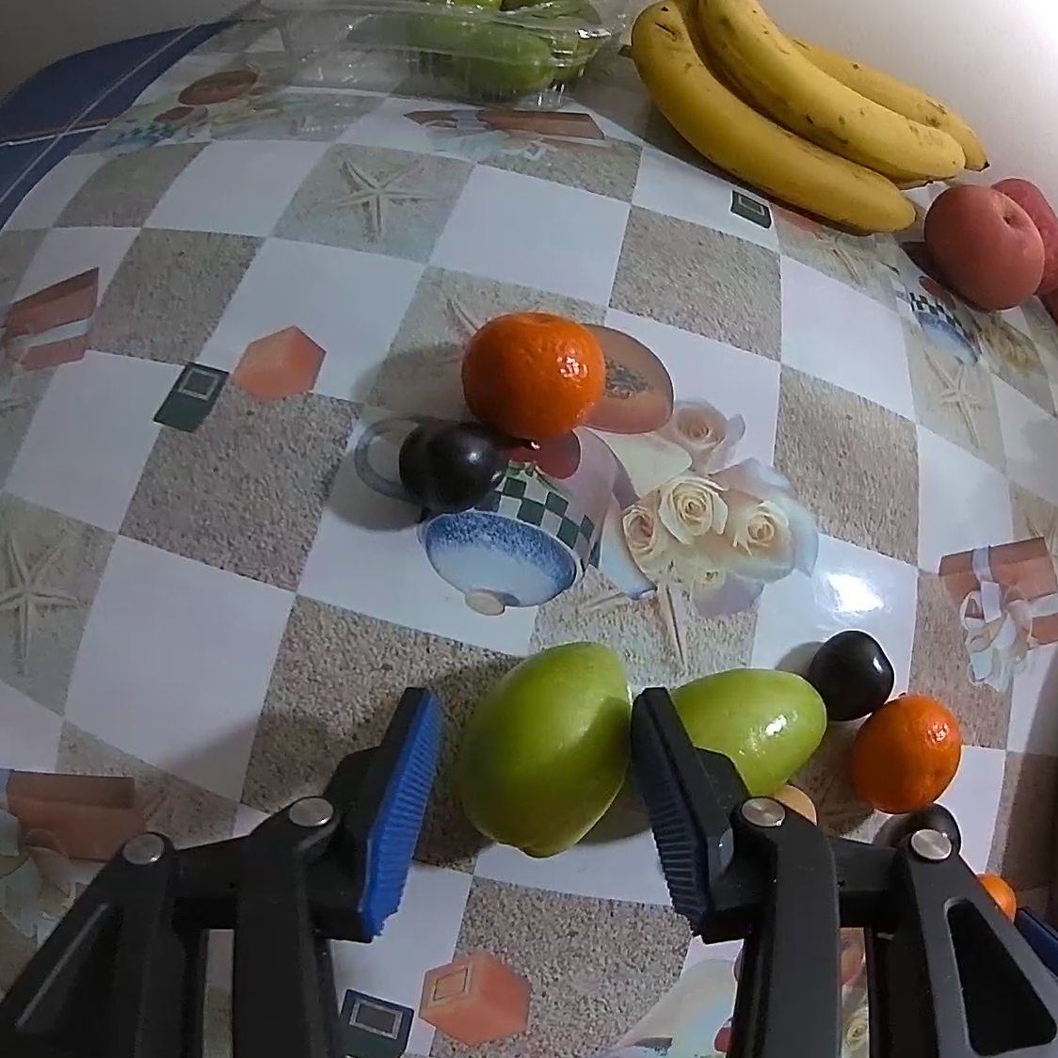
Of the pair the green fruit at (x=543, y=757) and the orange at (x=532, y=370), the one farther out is the orange.
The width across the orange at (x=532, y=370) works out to 38 millimetres.
